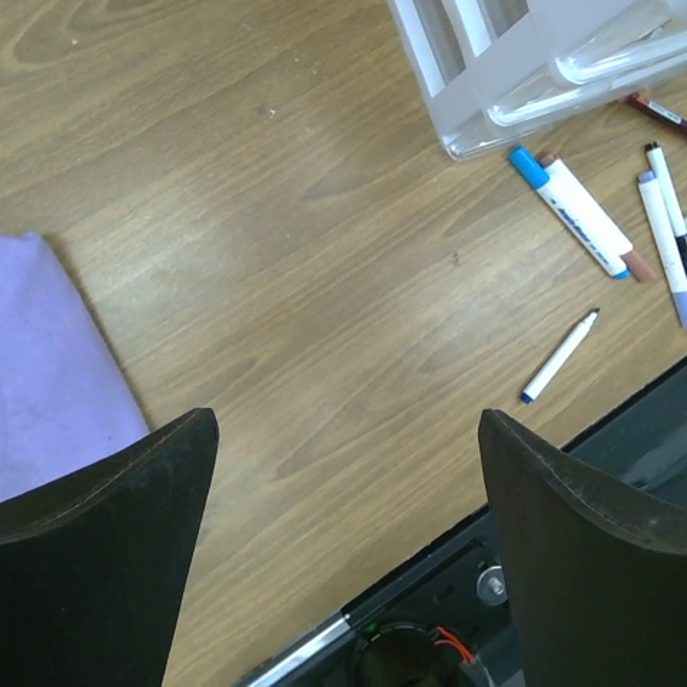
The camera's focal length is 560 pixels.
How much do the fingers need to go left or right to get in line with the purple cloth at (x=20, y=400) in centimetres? left 17.8 cm
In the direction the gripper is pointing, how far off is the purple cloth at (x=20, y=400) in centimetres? 8.7 cm
